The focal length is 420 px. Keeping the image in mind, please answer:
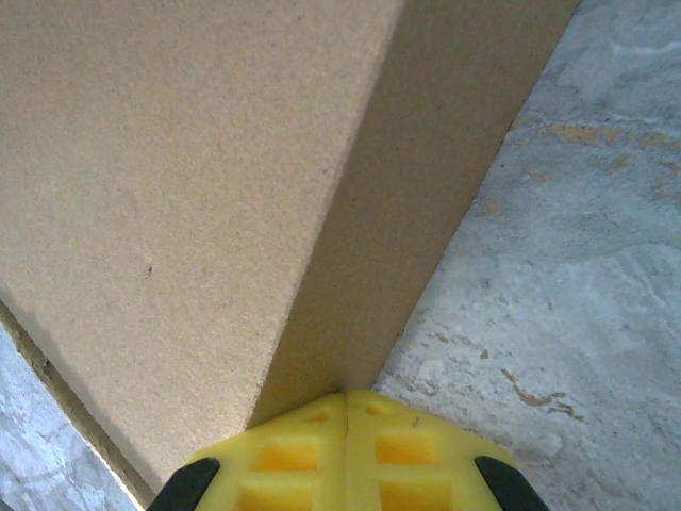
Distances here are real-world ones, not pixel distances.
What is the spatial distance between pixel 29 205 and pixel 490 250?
11.3 centimetres

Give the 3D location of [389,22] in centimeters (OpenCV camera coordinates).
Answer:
(0.5, -2.6, 4.6)

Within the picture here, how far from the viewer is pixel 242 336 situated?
0.221 feet

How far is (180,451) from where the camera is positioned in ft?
0.272

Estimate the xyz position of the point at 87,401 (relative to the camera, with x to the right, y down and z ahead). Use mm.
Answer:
(-65, 37, 105)

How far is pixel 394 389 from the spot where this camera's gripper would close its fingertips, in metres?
0.014

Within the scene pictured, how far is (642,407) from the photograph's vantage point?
7.3cm

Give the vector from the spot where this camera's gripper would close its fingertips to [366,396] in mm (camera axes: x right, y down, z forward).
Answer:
(4, -6, -7)

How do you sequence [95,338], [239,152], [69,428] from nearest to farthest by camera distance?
1. [239,152]
2. [95,338]
3. [69,428]

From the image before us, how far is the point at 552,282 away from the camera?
78 mm

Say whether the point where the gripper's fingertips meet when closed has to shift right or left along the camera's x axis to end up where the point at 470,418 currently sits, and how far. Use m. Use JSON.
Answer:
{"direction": "right", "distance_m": 0.027}

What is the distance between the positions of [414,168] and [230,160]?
1.10 inches

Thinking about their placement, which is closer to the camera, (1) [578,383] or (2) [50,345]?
(1) [578,383]

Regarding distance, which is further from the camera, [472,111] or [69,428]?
[69,428]

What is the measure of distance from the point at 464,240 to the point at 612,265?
0.027 meters

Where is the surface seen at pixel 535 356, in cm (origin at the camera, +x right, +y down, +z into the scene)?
(3.8, 2.0, 8.2)

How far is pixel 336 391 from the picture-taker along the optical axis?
0.089 meters

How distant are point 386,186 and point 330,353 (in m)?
0.034

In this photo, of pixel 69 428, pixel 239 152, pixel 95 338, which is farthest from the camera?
pixel 69 428

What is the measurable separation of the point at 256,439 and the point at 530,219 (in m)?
0.064

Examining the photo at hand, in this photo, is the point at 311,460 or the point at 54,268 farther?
the point at 54,268

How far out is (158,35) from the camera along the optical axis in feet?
0.220

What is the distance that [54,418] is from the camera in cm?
22.1

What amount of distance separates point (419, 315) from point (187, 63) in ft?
0.221

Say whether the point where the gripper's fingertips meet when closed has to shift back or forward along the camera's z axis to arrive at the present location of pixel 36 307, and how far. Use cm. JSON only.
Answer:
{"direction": "forward", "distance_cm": 1.9}

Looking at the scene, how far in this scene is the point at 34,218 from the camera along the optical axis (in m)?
0.105

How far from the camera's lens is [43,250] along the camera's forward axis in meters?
0.105
